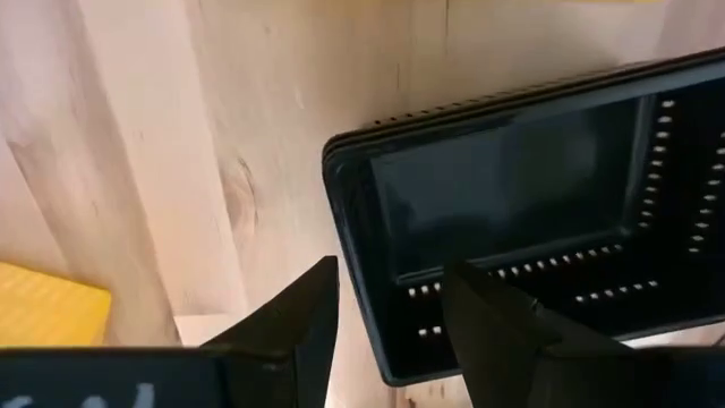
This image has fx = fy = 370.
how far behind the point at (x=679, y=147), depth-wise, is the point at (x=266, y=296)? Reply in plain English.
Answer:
Estimated 5cm.
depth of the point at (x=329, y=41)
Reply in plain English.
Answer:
Depth: 15cm.
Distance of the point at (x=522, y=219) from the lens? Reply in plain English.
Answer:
Roughly 20cm from the viewpoint.
